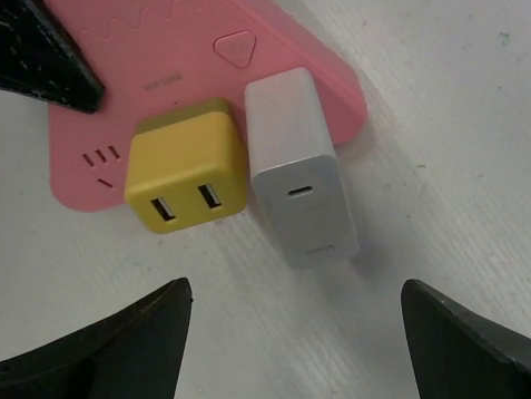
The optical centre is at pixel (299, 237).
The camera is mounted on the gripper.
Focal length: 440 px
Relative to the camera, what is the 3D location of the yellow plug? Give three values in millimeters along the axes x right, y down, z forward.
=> (-38, -23, 149)
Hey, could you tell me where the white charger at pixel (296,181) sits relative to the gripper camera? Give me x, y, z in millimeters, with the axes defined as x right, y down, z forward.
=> (-1, -18, 137)
